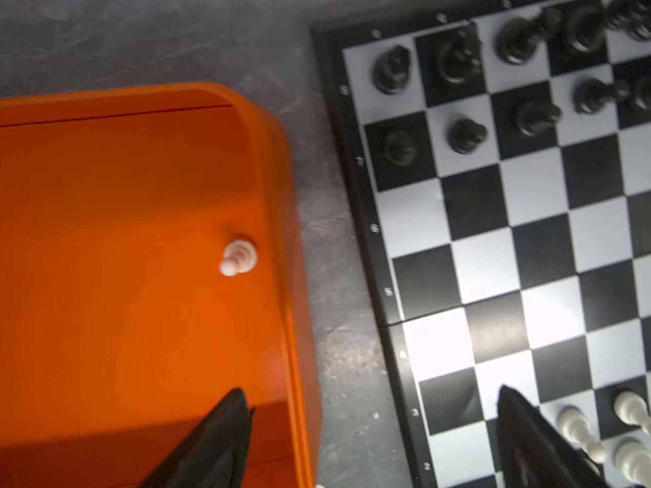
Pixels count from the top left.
If you swept your eyes up from the bottom edge of the picture, which of the white pawn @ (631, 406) or the square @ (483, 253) would you come to first?
(A) the square
(B) the white pawn
B

If this image were displayed normally, would the square show up on the left or right half?
(A) left
(B) right
B

From the camera's view, can you rule out the white pawn being to the left of the square?
(A) no
(B) yes
B

Turning the image 90 degrees clockwise, in which half would the white pawn land, bottom or top?
(A) top
(B) bottom
B

